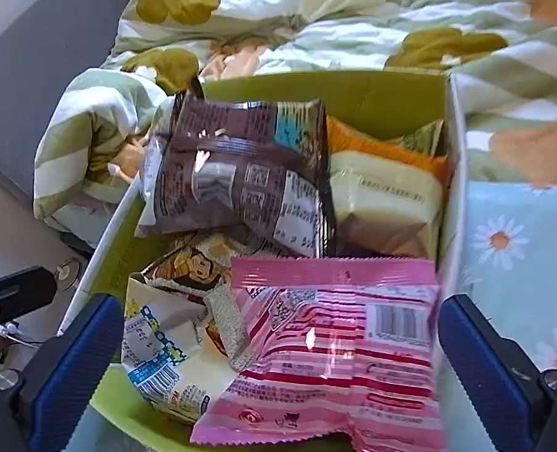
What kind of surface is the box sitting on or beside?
patterned fabric, like bedding
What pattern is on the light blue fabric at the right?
white daisies
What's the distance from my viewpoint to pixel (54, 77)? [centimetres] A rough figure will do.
107cm
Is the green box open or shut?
open
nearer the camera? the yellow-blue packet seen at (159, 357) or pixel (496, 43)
the yellow-blue packet seen at (159, 357)
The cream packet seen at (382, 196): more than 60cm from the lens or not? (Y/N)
N
